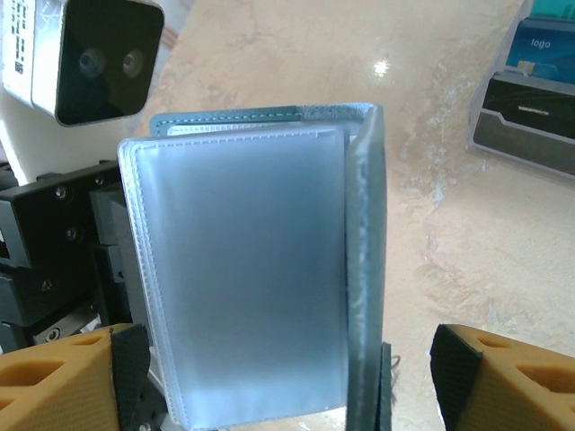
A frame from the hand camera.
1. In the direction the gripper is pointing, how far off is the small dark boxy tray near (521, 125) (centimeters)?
19.0 cm from the fingertips.
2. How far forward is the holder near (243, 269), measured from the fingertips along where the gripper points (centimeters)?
Something like 1.5 cm.
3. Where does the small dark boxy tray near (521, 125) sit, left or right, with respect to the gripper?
I'd say right.
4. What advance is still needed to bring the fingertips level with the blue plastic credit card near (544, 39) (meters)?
0.205 m from the fingertips.
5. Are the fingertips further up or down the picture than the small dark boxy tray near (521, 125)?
The fingertips are further down in the picture.
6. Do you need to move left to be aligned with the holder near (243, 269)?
Yes.
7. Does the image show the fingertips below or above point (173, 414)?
The fingertips appear above point (173, 414) in the image.
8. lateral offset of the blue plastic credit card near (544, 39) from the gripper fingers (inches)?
Around 6.9 in to the right.
